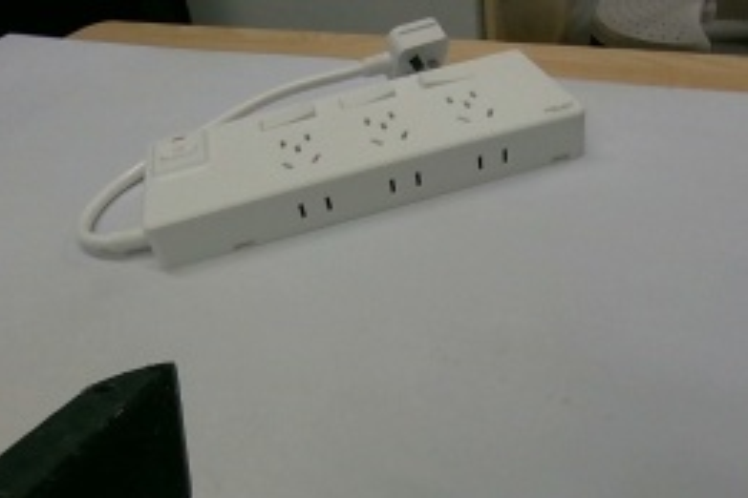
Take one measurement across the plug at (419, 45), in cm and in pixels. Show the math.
True span ≈ 3.5 cm
Edges: (391, 53), (447, 39)
Span in the image = sqrt((447 - 391)^2 + (53 - 39)^2) = 58 px
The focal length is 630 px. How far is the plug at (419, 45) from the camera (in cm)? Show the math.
Distance from the camera = focal length * true span / span in the image = 630 * 3.5 / 58 = 38.0 cm
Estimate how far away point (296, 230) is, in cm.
29.6
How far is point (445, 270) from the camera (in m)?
0.265
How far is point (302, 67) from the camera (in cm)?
44.0
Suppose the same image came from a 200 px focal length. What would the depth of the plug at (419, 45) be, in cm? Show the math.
Distance from the camera = focal length * true span / span in the image = 200 * 3.5 / 58 = 12.1 cm
